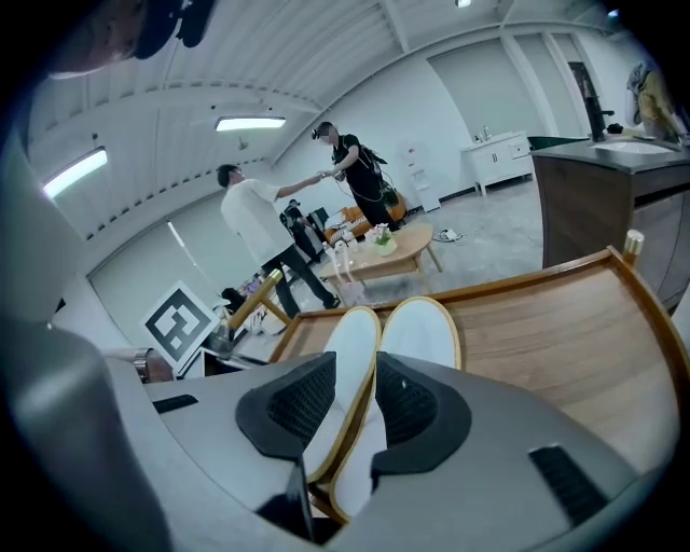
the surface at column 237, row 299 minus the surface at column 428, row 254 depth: 95 cm.
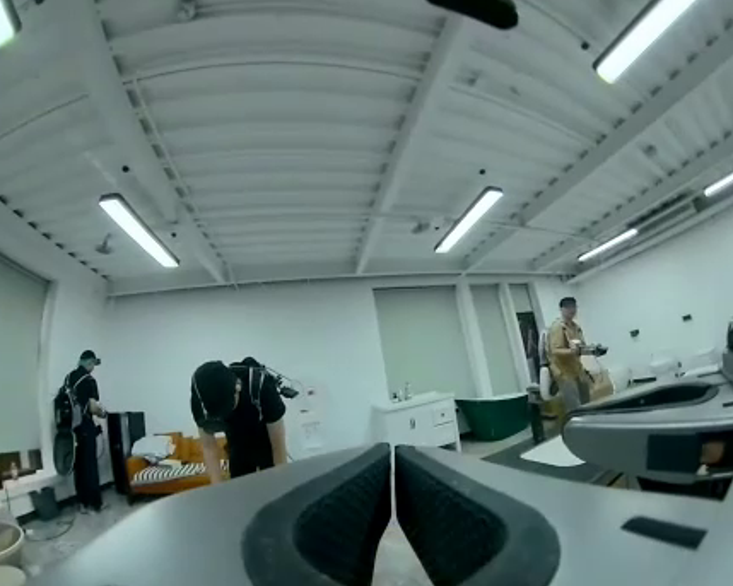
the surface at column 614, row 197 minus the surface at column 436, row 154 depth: 51 cm.
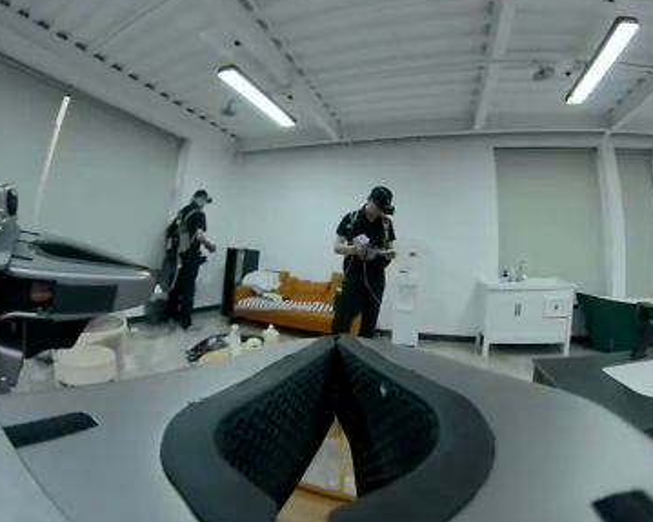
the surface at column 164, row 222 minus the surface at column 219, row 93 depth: 69 cm.
